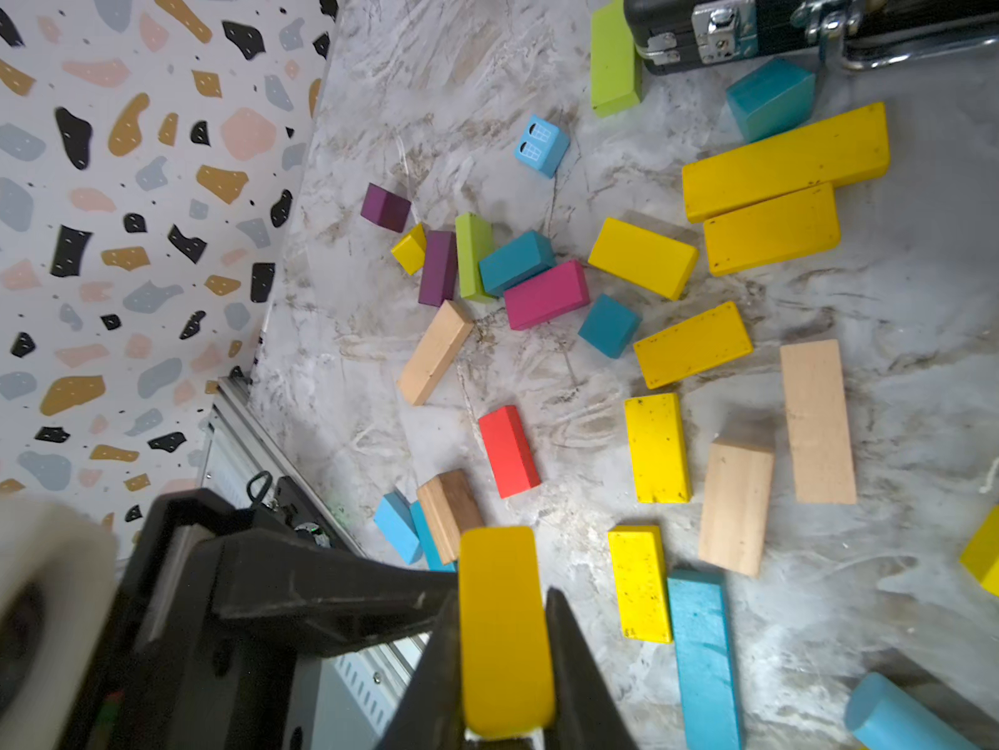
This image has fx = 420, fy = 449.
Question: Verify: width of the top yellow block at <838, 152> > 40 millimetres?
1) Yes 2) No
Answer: 2) No

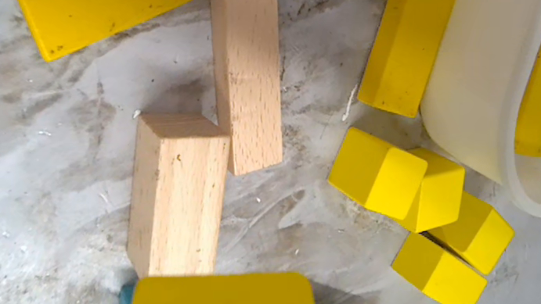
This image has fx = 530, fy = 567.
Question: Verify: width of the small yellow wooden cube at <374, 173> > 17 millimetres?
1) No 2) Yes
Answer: 2) Yes

